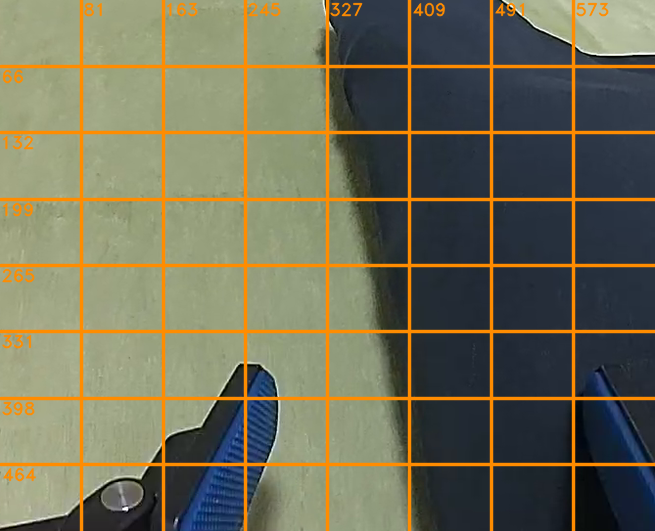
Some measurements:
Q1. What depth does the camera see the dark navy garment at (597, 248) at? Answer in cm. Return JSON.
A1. {"estimate_cm": 14.6}

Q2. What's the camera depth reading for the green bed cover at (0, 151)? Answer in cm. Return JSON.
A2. {"estimate_cm": 23.4}

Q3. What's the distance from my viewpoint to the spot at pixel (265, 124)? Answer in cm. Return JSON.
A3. {"estimate_cm": 25.8}

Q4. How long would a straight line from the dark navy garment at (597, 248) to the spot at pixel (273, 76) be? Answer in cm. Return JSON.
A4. {"estimate_cm": 18.7}

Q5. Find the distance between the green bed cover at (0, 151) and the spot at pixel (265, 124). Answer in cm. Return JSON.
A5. {"estimate_cm": 12.1}

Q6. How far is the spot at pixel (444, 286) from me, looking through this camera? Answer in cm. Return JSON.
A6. {"estimate_cm": 16.3}

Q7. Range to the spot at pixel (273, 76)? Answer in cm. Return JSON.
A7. {"estimate_cm": 28.0}

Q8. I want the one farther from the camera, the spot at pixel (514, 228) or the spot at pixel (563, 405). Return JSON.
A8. {"estimate": "spot at pixel (514, 228)"}

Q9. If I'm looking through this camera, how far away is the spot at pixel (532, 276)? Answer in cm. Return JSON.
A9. {"estimate_cm": 14.9}

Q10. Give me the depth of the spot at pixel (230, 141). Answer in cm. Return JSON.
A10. {"estimate_cm": 24.9}

